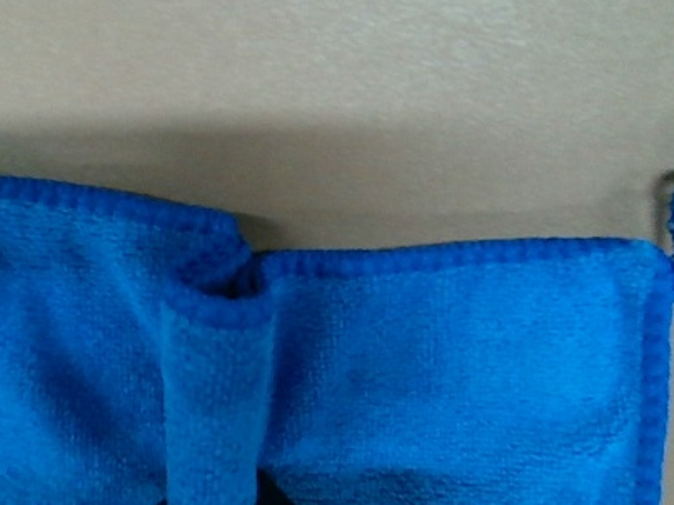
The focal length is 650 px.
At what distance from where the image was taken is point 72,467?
13.4cm

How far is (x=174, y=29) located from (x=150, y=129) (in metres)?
0.020

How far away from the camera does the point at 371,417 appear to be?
138mm

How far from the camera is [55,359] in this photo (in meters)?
0.132

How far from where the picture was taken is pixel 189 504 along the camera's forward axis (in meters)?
0.112

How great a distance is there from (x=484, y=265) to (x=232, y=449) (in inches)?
2.40

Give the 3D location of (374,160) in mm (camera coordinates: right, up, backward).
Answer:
(7, 18, -131)

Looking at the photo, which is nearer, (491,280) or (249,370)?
(249,370)

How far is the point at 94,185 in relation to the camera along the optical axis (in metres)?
0.130

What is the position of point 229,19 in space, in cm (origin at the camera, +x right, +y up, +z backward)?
(-2.1, 4.5, -12.2)

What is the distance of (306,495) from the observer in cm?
14.0

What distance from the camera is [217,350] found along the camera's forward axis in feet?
0.343

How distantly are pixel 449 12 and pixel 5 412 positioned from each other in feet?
0.402

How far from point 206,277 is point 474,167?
5.8 centimetres

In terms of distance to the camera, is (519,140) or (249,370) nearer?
(249,370)

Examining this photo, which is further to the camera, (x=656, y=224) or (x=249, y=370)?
(x=656, y=224)

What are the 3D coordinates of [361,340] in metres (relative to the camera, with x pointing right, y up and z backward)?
(0.005, -0.018, -0.134)

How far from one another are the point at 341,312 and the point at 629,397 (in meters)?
0.066

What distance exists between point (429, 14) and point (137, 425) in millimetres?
103

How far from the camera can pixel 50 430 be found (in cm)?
13.3

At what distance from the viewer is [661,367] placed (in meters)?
0.142
